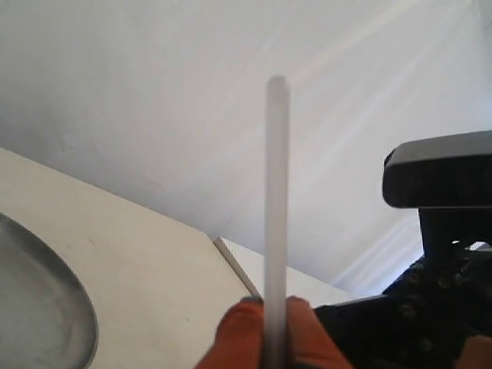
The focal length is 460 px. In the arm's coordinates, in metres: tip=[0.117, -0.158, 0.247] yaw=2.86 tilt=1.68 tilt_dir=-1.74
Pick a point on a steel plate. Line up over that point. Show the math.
Steel plate: at (25, 332)
Going straight down, the gripper lands: below the image
Gap right in the image ≈ -0.060 m
Gap up in the image ≈ 0.312 m
Image right, in the arm's axes = (cos(yaw), sin(yaw)) = (cos(2.86), sin(2.86)) = (-0.961, 0.278)
Image up, in the arm's axes = (-sin(yaw), cos(yaw)) = (-0.278, -0.961)
Move = gap right × image right + gap up × image up = -0.060 × (-0.961, 0.278) + 0.312 × (-0.278, -0.961) = (-0.029, -0.317) m
New position = tip + move = (0.117, -0.158) + (-0.029, -0.317) = (0.088, -0.475) m
Length of the move = √((-0.029)² + (-0.317)²) = 0.318 m
Already lined up (within 0.02 m)? 0.318 ≥ 0.02, so no
